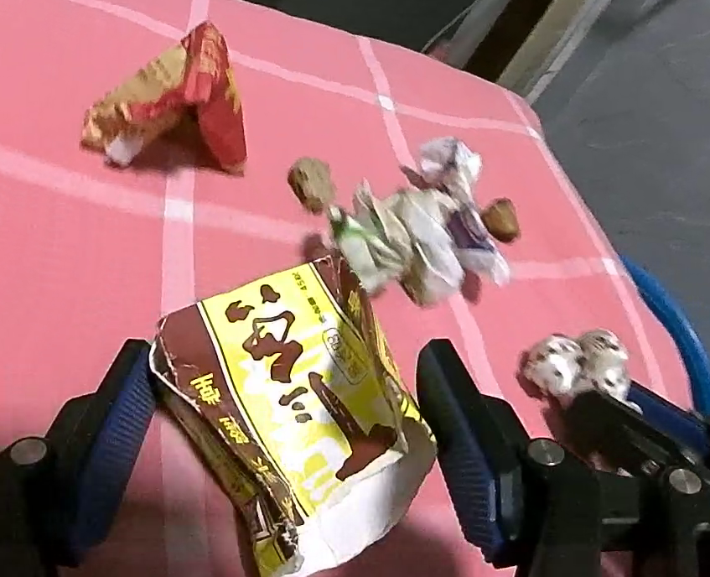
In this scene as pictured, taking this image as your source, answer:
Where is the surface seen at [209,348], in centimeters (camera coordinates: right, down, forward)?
(-3.1, 1.3, 10.7)

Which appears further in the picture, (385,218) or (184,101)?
(385,218)

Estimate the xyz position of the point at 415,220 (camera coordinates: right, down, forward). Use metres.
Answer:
(0.021, -0.023, 0.174)

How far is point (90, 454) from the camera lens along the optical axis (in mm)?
74

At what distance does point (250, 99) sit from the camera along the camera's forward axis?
0.21 metres

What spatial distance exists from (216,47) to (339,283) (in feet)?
0.28

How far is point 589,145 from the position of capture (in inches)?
34.75

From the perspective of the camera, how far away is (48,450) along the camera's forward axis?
0.07 m

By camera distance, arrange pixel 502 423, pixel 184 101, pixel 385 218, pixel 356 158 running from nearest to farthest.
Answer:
1. pixel 502 423
2. pixel 184 101
3. pixel 385 218
4. pixel 356 158

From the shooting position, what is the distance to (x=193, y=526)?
0.10 meters

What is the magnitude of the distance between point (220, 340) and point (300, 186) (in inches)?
3.78

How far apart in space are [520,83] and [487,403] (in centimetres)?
92.0

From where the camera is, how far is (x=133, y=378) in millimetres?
98

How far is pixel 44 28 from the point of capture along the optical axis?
0.16m

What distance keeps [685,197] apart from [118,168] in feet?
2.82

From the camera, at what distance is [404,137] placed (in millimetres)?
251

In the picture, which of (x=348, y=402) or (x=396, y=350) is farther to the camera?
(x=396, y=350)

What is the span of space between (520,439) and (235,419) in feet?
0.19

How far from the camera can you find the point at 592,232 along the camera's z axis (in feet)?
0.86

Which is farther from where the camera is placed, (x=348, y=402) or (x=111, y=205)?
(x=111, y=205)

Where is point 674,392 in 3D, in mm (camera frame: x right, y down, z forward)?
(165, 58, 224)

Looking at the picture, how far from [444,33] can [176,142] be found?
113.8 cm

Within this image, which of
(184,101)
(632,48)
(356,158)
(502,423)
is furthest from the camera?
(632,48)
